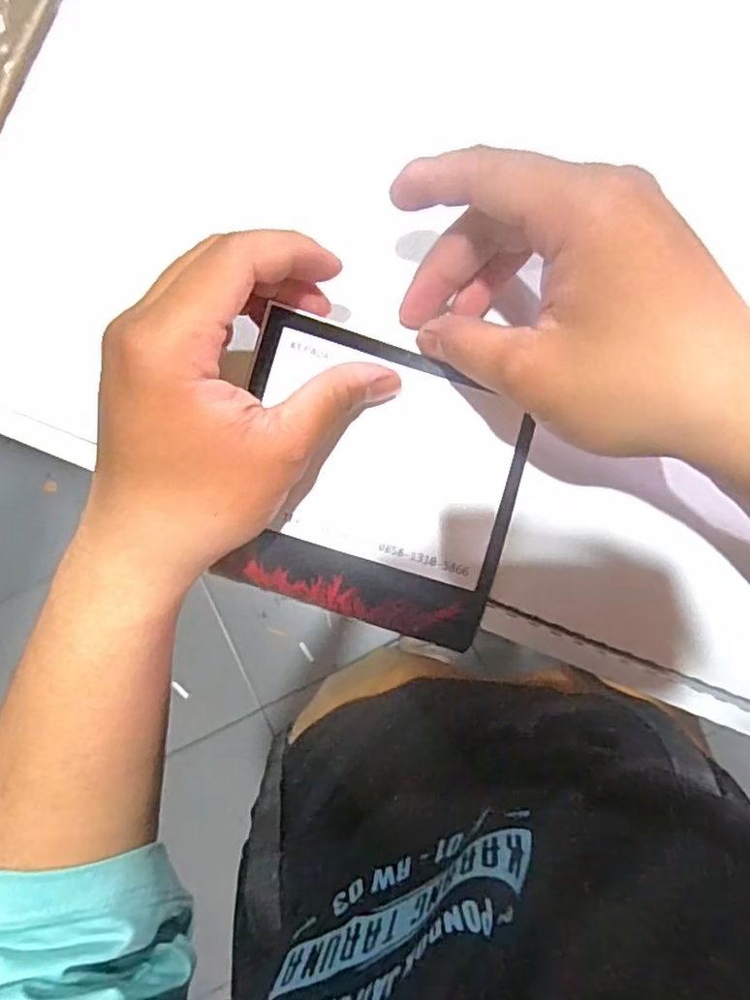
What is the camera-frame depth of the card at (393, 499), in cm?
22.6
